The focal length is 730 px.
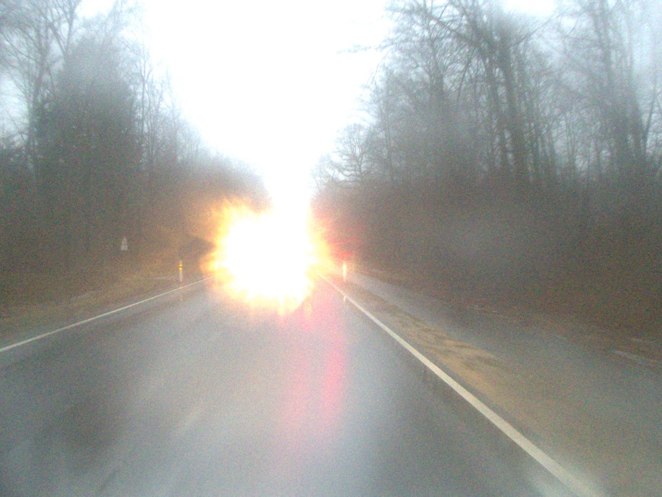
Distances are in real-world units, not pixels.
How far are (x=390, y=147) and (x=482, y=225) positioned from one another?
1021 cm

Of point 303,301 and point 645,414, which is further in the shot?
point 303,301

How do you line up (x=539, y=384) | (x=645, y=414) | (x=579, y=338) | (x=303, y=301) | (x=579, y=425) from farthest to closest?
1. (x=303, y=301)
2. (x=579, y=338)
3. (x=539, y=384)
4. (x=645, y=414)
5. (x=579, y=425)

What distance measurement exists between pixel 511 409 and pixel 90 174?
170ft

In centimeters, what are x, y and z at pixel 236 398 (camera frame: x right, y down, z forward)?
(-97, 147, 754)

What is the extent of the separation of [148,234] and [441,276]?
28503 millimetres

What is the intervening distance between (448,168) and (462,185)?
2.38 meters

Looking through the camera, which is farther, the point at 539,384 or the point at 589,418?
the point at 539,384

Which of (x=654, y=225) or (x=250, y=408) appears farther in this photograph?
(x=654, y=225)

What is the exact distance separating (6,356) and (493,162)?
29217mm

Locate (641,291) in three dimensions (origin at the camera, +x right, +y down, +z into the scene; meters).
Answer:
(8.13, 1.08, 19.42)

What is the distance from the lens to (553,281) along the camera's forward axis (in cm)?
2382

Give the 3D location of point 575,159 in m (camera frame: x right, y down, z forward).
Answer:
(8.29, -2.88, 25.06)

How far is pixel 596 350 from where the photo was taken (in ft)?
43.9

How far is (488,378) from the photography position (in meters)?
9.47

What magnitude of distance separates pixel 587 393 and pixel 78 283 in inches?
1129

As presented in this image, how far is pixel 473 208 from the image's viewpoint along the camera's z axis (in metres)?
35.1

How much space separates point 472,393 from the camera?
8.07 meters

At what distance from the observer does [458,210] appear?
3584 cm

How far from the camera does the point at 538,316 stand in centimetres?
1970

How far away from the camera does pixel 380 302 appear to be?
23303mm

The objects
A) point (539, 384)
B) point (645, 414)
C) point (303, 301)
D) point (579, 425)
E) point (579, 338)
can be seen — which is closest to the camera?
point (579, 425)

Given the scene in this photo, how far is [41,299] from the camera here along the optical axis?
2960cm
